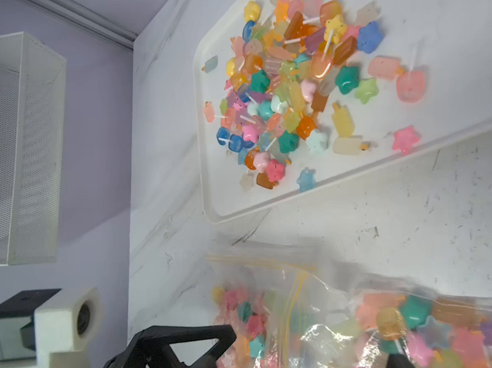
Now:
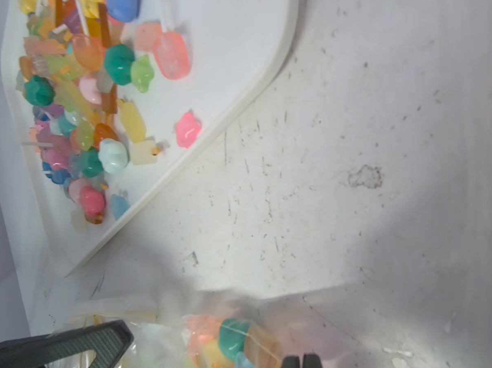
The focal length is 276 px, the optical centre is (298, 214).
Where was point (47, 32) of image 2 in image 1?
[271, 39]
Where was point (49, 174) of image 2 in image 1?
[225, 142]
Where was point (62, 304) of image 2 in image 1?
[189, 247]
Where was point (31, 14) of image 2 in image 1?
[252, 22]
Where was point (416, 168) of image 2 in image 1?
out of view
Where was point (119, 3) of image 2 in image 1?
[372, 41]
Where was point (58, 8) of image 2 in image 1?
[294, 27]
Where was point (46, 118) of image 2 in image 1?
[247, 101]
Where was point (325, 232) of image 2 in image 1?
out of view
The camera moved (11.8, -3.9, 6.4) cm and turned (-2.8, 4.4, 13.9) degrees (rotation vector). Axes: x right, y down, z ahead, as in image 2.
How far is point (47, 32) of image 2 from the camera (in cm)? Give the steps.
Match in image 1: (271, 39)
Lens distortion: small, but non-square pixels can throw off triangulation
Depth ~ 23.4 cm
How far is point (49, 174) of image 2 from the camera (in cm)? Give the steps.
Match in image 1: (225, 142)
Lens distortion: small
Corrected for the turn = (225, 142) rotated by (2.8, -4.4, -13.9) degrees = (183, 149)
Parallax in x = 183 - 49 = 134 px
Pixels from centre = 183 - 298 = -115 px
Depth = (focal length * move right - pixels from centre * move ahead) / parallax = (276 * 11.8 - (-115) * 6.4) / 134 = (3256.8 - (-736)) / 134 = 3992.8 / 134 = 29.8 cm
